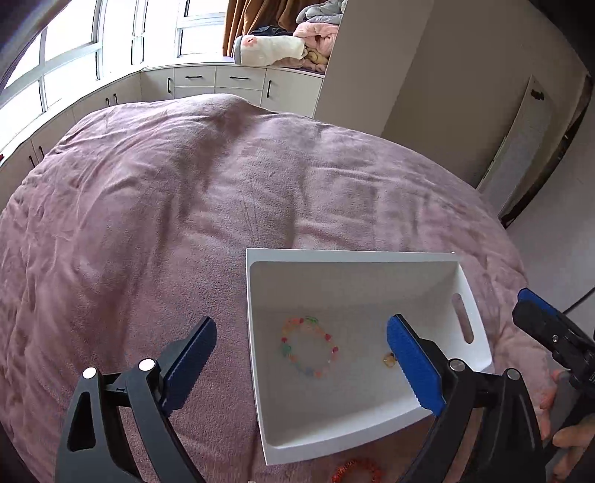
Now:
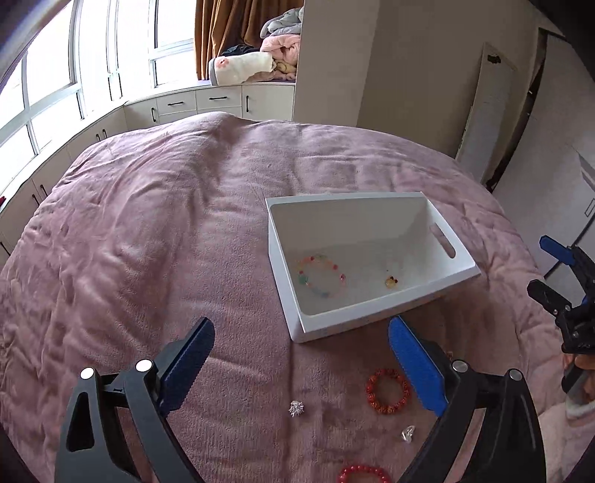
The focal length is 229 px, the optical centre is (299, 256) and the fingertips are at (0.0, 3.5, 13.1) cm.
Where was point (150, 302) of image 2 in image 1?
[104, 341]
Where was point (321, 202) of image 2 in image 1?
[320, 263]
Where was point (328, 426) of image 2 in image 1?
out of view
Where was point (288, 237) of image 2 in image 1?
[270, 298]
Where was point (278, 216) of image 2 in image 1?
[257, 275]
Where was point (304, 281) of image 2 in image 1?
[287, 353]
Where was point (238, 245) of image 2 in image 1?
[209, 291]
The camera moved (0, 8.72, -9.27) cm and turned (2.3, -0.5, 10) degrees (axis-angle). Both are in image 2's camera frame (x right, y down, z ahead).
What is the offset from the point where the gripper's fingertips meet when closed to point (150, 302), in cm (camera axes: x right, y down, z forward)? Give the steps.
Same point in image 1: (104, 341)
Lens distortion: too large to triangulate
Estimated depth: about 27.5 cm
Right of the camera: about -21.5 cm
Down from the camera: about 6.6 cm
Offset = (right, down, depth) - fingertips = (-21.5, 6.6, 27.5) - (0.0, 3.5, 13.1) = (-21.5, 3.1, 14.4) cm
Would closing now pinch that exact spot? no
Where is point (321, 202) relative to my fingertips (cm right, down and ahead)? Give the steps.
Same point in image 1: (320, 263)
Lens distortion: small
Without the rotation = (320, 263) rotated by (-2.3, 0.5, -10) degrees = (324, 268)
Disparity in y = 268 - 202 = 66 px
Pixels from centre = 268 - 256 = 12 px
Depth = (focal length * move down - pixels from centre * move ahead) / disparity = (229 * 8.72 - 12 * (-9.27)) / 66 = (1996.88 - (-111.24)) / 66 = 2108.12 / 66 = 31.9 cm
Right of the camera: about 3.1 cm
Down from the camera: about -7.8 cm
Offset = (right, down, depth) - fingertips = (3.1, -7.8, 31.9) - (0.0, 3.5, 13.1) = (3.1, -11.3, 18.8) cm
Would closing now pinch that exact spot? no
